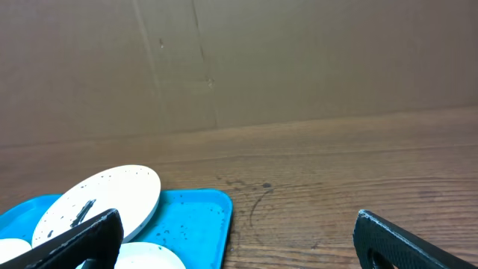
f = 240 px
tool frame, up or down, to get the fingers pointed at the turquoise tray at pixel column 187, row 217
Down.
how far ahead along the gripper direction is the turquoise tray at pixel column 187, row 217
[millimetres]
Approx. 203 mm.
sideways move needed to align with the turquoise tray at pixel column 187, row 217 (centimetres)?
Left by 7.4 cm.
